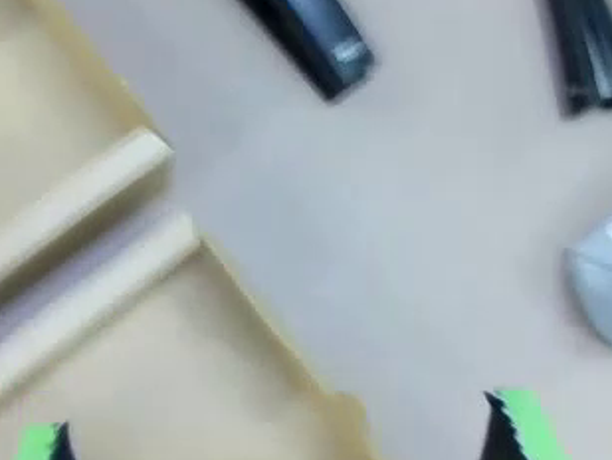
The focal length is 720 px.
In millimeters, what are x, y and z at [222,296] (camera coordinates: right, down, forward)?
(-46, 37, 395)

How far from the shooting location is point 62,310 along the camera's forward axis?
0.983 ft

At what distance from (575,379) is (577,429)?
0.03 m

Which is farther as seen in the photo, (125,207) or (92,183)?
(125,207)

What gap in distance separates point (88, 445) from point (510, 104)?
0.33m

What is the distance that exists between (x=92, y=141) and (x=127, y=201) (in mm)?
64

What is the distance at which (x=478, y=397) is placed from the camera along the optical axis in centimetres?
41.7

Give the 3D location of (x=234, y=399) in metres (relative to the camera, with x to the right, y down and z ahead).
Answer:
(-0.039, 0.094, 0.388)

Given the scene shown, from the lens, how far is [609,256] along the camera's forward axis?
0.42 m

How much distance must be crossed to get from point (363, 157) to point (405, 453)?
6.90 inches

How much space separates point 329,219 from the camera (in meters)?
0.42

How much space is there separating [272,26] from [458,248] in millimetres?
174

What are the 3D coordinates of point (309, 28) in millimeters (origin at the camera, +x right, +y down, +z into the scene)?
(3, -111, 388)

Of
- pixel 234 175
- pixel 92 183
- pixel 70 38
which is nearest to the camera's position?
pixel 92 183

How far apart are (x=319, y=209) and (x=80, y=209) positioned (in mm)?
155

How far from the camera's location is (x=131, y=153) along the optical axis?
31.2 centimetres

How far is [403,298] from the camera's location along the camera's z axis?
0.42 metres

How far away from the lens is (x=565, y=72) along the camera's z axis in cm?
45.9

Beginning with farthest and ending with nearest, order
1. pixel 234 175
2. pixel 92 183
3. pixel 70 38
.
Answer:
pixel 234 175 > pixel 70 38 > pixel 92 183

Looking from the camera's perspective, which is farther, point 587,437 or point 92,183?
point 587,437

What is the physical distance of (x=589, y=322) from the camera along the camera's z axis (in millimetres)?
441

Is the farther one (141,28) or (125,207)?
(141,28)

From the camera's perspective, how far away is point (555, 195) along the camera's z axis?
450 millimetres
